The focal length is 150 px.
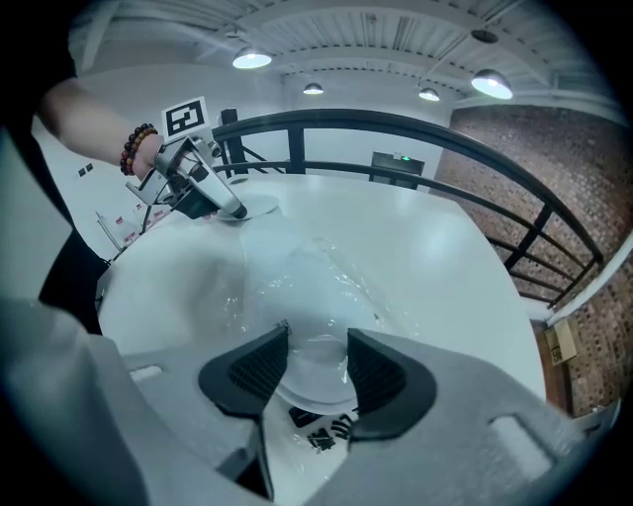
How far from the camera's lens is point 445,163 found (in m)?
3.931

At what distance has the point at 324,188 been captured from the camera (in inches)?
14.32

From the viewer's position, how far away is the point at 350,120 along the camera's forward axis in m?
0.444

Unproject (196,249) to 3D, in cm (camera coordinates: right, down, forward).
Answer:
(-20.4, -0.7, 21.1)

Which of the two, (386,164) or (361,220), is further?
(386,164)

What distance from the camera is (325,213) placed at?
0.941ft

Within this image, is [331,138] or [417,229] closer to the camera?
[417,229]

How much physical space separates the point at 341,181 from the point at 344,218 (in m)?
0.184

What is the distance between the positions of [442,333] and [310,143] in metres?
6.547

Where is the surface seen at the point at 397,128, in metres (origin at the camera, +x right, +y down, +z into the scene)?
(0.294, -0.463, 0.416)

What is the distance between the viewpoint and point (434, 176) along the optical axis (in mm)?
4816

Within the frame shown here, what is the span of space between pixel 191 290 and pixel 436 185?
818mm

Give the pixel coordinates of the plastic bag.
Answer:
(307,262)

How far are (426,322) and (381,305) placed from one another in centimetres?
6.0

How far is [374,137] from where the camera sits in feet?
14.735

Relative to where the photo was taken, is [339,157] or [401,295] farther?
[339,157]

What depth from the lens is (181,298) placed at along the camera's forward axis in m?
0.149

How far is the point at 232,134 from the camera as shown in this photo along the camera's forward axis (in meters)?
0.561
